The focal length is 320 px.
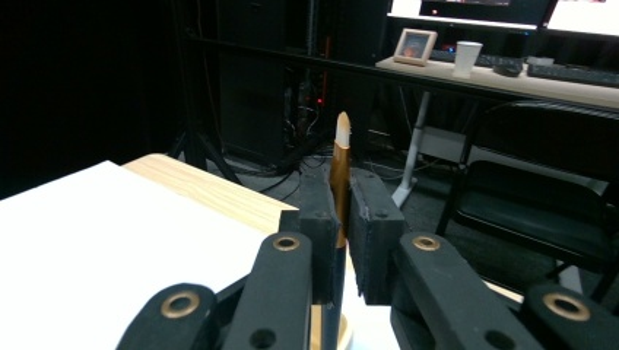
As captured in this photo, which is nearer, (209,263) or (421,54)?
(209,263)

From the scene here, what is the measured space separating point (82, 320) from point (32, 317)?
0.052 meters

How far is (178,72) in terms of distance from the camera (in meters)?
1.394

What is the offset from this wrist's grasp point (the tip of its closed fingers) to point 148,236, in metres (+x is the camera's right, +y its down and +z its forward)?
(-0.232, 0.081, 0.327)

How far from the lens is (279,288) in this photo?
56mm

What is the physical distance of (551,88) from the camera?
92.4cm

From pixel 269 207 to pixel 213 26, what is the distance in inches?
47.03

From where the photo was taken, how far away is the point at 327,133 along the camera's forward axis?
83.32 inches

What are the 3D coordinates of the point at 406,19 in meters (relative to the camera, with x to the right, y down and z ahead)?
(0.424, -0.673, 1.372)

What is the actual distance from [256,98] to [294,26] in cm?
64.1

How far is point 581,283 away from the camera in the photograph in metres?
1.219

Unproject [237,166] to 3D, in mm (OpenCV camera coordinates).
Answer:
(-399, -41, 1769)

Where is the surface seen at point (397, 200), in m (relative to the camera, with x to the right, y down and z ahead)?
(0.446, 0.131, 1.594)

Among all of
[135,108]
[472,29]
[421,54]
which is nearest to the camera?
[421,54]

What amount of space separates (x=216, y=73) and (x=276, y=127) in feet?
1.272

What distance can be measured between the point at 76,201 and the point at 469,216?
3.086 feet

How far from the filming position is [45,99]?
3.738ft

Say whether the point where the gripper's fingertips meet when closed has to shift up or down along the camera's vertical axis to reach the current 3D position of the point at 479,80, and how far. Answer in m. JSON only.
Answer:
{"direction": "up", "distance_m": 0.289}

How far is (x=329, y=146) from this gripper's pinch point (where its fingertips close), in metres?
2.024

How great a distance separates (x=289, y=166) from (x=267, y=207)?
1291 millimetres

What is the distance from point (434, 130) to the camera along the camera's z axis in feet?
4.970

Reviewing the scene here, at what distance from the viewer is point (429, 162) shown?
1.877 m

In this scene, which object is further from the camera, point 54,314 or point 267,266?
point 54,314

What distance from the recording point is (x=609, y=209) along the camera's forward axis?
92.6 centimetres

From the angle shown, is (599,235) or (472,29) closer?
(599,235)

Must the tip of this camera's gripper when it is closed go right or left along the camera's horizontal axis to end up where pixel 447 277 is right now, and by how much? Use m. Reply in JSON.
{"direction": "right", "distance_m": 0.017}

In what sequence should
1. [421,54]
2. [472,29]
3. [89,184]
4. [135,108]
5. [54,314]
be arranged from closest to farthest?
[54,314] → [89,184] → [421,54] → [472,29] → [135,108]
